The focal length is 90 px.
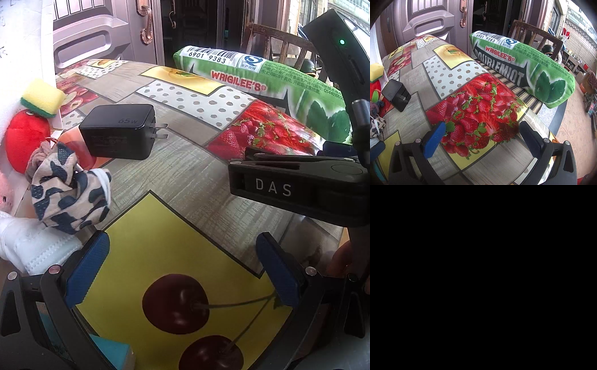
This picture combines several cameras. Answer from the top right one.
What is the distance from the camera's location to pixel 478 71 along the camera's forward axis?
0.17 meters

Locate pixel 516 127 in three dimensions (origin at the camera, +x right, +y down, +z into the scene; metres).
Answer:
(0.046, 0.042, 0.108)

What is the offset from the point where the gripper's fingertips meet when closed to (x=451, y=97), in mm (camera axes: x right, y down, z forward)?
(-50, -34, 3)

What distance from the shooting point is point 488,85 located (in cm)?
14.6

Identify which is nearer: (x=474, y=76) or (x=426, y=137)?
(x=426, y=137)

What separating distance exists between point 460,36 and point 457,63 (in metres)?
0.84

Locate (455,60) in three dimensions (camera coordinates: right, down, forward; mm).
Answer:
(-64, -84, 187)

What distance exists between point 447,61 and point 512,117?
184 millimetres

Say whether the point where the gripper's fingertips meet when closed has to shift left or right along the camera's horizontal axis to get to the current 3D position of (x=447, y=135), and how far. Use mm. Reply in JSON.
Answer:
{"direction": "left", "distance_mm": 46}

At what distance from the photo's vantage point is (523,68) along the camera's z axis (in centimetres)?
33.0

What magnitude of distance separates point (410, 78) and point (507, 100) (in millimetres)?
219

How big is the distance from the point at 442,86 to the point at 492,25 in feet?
6.05

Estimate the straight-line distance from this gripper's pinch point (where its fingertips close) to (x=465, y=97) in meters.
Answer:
0.04

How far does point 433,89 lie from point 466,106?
0.239ft

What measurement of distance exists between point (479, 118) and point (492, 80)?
0.247 feet

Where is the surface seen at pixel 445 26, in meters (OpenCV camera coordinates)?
(-0.358, -0.671, 0.578)

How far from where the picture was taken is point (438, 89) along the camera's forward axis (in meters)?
0.14

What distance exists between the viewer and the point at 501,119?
11.4 centimetres

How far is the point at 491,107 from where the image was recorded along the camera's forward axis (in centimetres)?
12.3

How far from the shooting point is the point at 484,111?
0.12 meters

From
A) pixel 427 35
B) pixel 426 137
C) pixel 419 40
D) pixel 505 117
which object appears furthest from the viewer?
pixel 427 35

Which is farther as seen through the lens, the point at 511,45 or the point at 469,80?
the point at 511,45

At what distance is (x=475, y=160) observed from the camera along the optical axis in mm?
82

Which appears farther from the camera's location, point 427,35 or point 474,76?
point 427,35

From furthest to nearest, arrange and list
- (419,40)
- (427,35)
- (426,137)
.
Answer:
1. (427,35)
2. (419,40)
3. (426,137)

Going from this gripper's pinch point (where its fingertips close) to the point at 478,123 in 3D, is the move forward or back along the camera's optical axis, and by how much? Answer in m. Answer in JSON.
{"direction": "back", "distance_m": 0.019}

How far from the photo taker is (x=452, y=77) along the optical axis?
157mm
